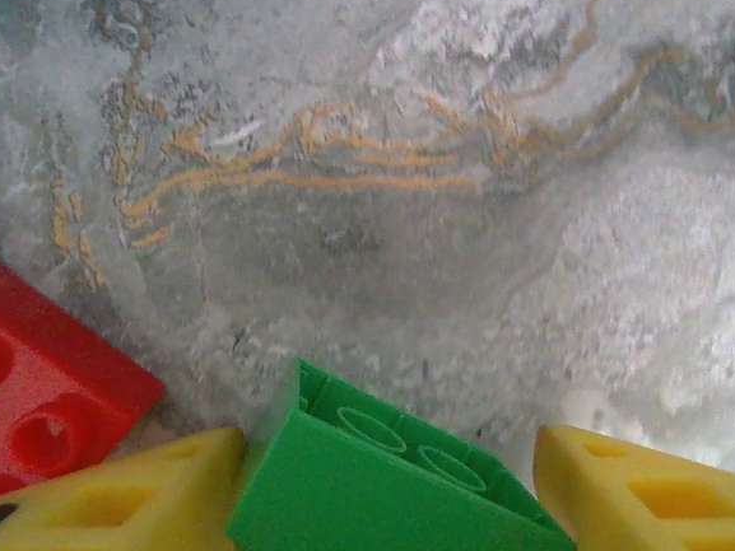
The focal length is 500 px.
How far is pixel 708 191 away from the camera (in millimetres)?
106

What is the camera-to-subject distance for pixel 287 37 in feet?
0.306

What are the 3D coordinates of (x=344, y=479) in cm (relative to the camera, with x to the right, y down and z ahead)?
(-0.3, 2.7, 6.7)

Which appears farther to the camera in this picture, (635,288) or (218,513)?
(635,288)

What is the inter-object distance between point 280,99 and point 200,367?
0.053 metres

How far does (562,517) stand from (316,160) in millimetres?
75

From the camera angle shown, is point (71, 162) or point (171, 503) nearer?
point (171, 503)

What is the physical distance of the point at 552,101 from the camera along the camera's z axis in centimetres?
10.0

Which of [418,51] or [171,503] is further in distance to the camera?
[418,51]

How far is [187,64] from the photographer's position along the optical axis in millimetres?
91

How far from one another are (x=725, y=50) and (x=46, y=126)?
0.451 ft

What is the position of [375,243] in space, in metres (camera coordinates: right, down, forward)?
(0.002, -0.006, 0.098)

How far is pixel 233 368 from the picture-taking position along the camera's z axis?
96 mm

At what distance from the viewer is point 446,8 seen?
9.6cm

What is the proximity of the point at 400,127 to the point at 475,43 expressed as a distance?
2.3 centimetres

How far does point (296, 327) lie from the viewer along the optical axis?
0.097m

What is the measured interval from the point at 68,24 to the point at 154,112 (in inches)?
0.82

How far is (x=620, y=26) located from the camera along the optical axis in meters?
0.101

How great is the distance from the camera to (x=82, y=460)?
7.6 centimetres

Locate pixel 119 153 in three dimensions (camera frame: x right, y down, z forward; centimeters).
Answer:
(-4.5, -2.2, 9.1)
